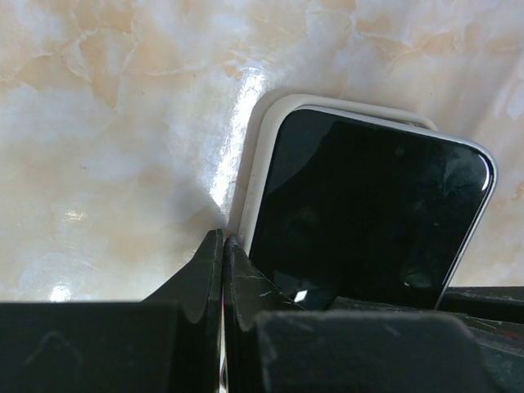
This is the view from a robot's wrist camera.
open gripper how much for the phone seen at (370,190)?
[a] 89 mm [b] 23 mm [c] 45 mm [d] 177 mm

a

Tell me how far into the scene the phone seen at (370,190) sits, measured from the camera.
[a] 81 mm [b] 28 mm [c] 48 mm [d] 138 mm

d

